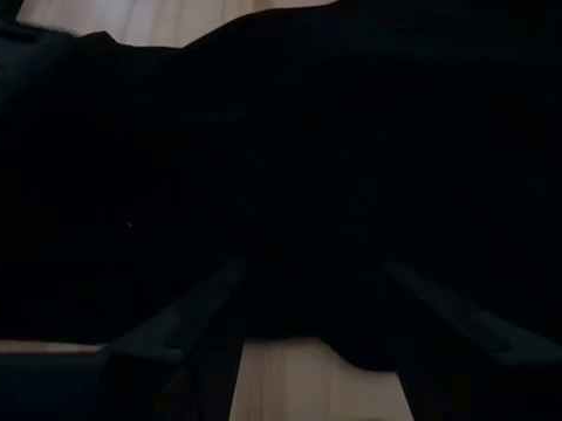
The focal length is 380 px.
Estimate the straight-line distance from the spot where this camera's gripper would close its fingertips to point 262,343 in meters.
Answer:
0.10

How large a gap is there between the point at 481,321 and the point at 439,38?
0.24m

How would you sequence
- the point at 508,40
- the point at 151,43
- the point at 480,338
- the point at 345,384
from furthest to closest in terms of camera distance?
1. the point at 151,43
2. the point at 508,40
3. the point at 345,384
4. the point at 480,338

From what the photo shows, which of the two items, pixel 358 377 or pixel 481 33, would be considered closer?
pixel 358 377

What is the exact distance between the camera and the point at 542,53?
0.776ft

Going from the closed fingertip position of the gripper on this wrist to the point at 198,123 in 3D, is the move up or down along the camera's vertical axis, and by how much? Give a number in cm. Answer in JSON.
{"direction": "up", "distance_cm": 7.8}

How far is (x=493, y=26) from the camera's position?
252mm

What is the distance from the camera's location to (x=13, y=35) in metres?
0.14

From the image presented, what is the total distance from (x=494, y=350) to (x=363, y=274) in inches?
5.47

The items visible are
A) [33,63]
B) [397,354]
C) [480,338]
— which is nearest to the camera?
[480,338]

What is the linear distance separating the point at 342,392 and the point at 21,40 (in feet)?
0.65

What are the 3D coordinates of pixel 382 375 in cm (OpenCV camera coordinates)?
(4.8, 7.8, 17.6)

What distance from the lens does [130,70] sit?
0.28 m

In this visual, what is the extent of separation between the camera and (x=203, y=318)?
69 mm

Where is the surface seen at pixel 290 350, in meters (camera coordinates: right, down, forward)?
(0.005, 0.070, 0.188)

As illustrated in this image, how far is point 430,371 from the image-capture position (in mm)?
76

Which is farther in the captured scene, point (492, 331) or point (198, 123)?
point (198, 123)

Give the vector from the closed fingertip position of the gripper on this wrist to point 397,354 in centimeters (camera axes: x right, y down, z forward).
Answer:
(1.7, 1.5, -1.8)

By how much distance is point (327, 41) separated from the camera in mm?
258

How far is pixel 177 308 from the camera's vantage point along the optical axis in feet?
0.24

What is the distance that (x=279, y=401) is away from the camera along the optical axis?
0.586ft

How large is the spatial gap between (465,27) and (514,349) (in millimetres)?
258

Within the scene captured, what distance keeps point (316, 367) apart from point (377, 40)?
0.21 meters

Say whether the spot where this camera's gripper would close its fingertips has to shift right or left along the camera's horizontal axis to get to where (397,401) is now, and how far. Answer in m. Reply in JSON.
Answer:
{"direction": "right", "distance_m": 0.041}

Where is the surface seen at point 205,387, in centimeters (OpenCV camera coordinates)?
(-1.3, 3.1, 6.5)

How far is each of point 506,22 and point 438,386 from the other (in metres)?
0.27
